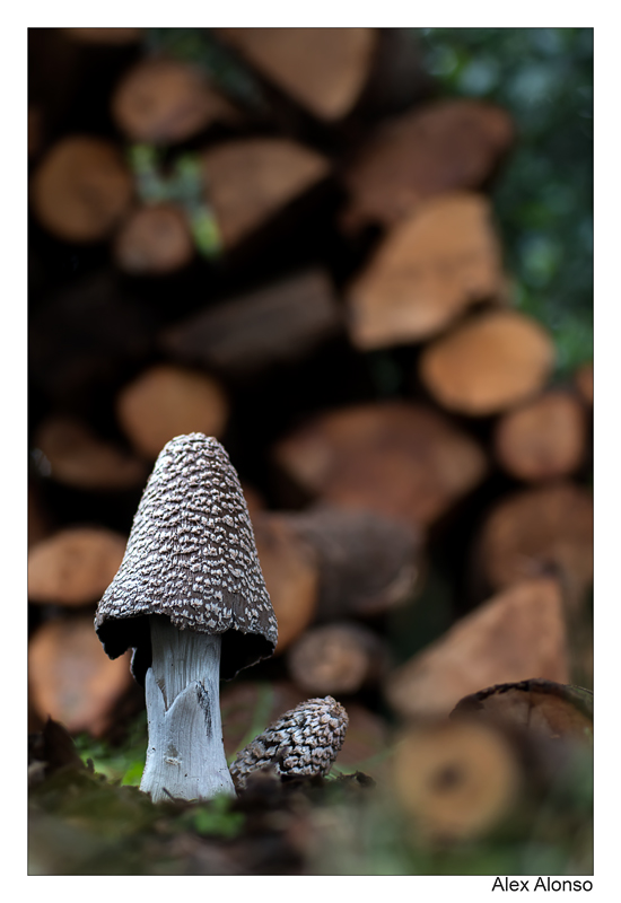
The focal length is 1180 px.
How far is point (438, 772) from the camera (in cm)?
56.8
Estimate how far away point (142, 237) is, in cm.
106.8
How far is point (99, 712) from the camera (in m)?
0.91
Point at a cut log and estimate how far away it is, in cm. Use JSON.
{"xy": [385, 461], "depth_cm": 111.7}
